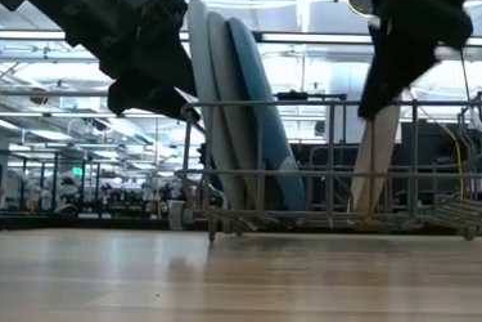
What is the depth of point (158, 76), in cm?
37.9
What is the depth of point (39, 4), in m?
0.39
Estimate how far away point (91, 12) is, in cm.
38.0
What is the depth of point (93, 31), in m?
0.38
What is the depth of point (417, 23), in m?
0.24
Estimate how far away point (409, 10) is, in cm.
23.8
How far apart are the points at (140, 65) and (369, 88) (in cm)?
20.0
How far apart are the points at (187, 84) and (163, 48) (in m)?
0.04
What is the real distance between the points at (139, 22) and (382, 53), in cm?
20.5
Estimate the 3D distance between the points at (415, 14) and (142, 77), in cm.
30.5
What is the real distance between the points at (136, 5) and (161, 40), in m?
0.06
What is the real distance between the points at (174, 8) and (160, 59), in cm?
8.7
